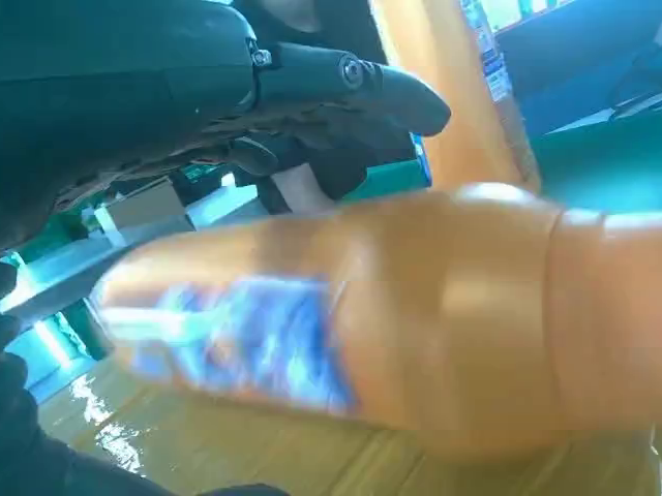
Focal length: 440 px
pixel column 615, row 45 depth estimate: 533 mm
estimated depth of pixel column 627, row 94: 528 mm
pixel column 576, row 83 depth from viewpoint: 543 mm
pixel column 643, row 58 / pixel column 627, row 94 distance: 50 mm
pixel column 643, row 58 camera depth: 531 mm
